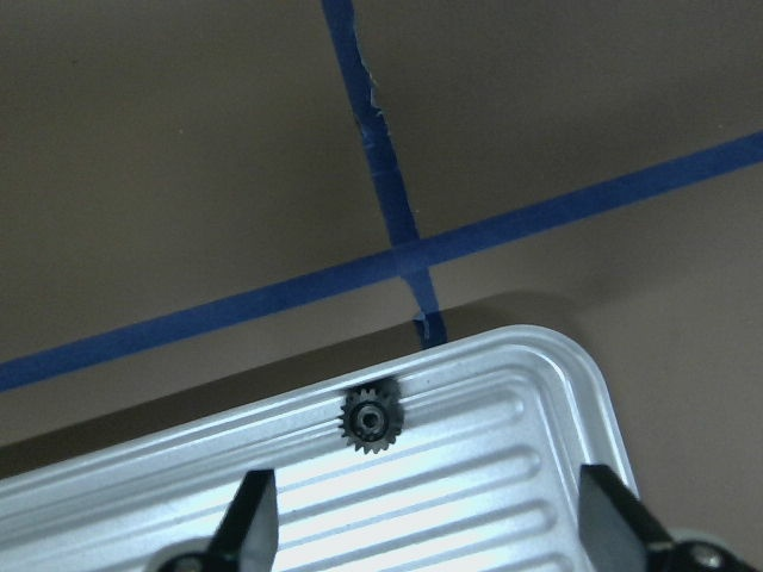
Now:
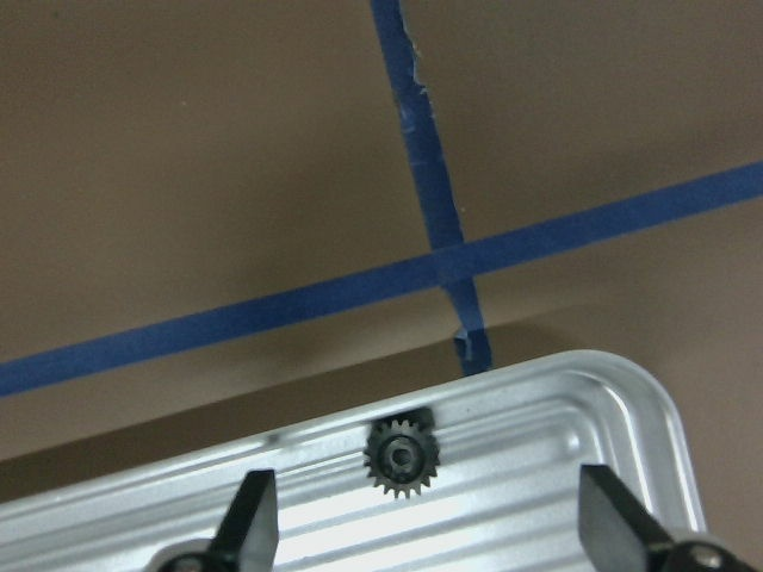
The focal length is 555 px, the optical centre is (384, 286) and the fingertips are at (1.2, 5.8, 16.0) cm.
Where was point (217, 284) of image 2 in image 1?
[213, 280]
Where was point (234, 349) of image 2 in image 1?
[230, 335]
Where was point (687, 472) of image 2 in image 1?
[616, 429]
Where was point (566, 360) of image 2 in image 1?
[509, 334]
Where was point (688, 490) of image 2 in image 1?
[615, 442]
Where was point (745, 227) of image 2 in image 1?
[661, 216]
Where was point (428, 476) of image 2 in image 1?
[393, 435]
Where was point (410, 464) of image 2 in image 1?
[378, 426]
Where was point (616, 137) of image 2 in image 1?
[545, 145]
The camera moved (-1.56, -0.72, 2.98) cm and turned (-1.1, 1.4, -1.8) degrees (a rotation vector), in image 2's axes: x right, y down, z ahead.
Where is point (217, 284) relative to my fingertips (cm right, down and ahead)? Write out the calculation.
Match in image 1: (213, 280)
Lens distortion: small
Corrected for the turn = (213, 280) rotated by (1.1, -1.4, 1.8) degrees = (198, 264)
Parallax in y = 264 - 284 = -20 px
Pixels from centre = 264 - 286 = -22 px
Depth = (focal length * move down - pixels from centre * move ahead) / parallax = (555 * (-0.72) - (-22) * 2.98) / (-20) = (-399.6 - (-65.56)) / (-20) = -334.04 / (-20) = 16.7 cm
Right of the camera = (x - centre x) * depth / focal length = (217 - 384) * 16.7 / 555 = -5.0 cm
Down from the camera = (y - centre y) * depth / focal length = (284 - 286) * 16.7 / 555 = -0.1 cm
From the fingertips = (right, down, depth) - fingertips = (-5.0, -0.1, 16.7) - (1.2, 5.8, 16.0) = (-6.2, -5.9, 0.7) cm
Between the fingers? no
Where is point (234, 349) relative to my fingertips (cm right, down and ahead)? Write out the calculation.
Match in image 1: (230, 335)
Lens distortion: small
Corrected for the turn = (230, 335) rotated by (1.1, -1.4, 1.8) degrees = (214, 319)
Parallax in y = 319 - 349 = -30 px
Pixels from centre = 319 - 286 = 33 px
Depth = (focal length * move down - pixels from centre * move ahead) / parallax = (555 * (-0.72) - 33 * 2.98) / (-30) = (-399.6 - 98.34) / (-30) = -497.94 / (-30) = 16.6 cm
Right of the camera = (x - centre x) * depth / focal length = (234 - 384) * 16.6 / 555 = -4.5 cm
Down from the camera = (y - centre y) * depth / focal length = (349 - 286) * 16.6 / 555 = 1.9 cm
From the fingertips = (right, down, depth) - fingertips = (-4.5, 1.9, 16.6) - (1.2, 5.8, 16.0) = (-5.7, -3.9, 0.6) cm
Between the fingers? no
